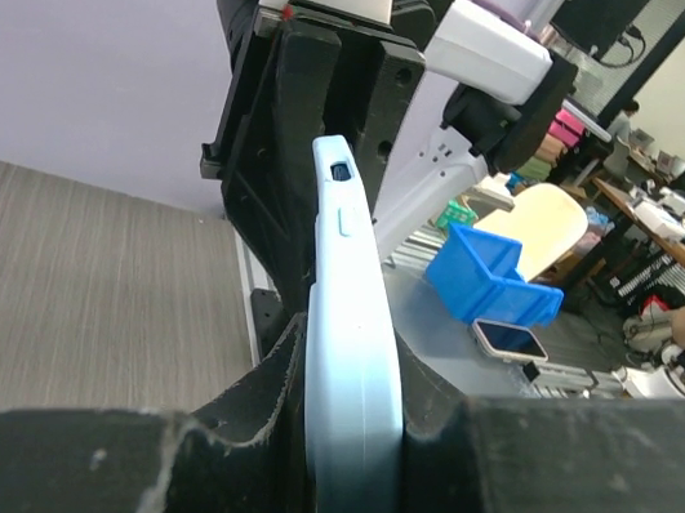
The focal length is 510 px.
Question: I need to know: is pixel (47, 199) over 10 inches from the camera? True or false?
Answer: True

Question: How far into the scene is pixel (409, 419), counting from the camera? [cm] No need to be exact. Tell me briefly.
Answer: Looking through the camera, pixel (409, 419) is about 7 centimetres away.

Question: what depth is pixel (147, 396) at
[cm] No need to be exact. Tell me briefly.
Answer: Looking through the camera, pixel (147, 396) is about 49 centimetres away.

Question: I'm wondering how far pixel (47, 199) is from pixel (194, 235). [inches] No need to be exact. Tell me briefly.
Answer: Going straight from pixel (194, 235) to pixel (47, 199) covers 7 inches.

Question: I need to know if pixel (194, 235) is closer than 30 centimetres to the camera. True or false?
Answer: False

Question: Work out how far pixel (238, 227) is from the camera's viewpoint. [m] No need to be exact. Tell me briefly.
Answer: From the viewpoint of this photo, pixel (238, 227) is 0.24 metres away.

